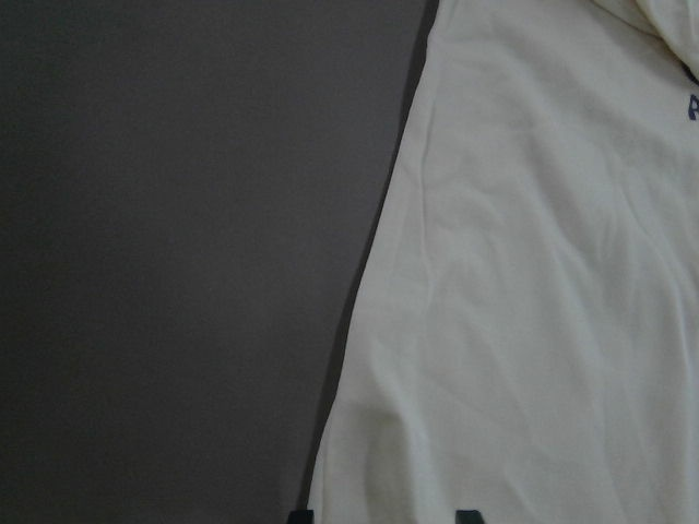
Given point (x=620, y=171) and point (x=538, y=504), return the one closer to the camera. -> point (x=538, y=504)
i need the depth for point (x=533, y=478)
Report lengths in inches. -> 7.4 inches
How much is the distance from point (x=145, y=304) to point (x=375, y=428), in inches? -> 3.4 inches
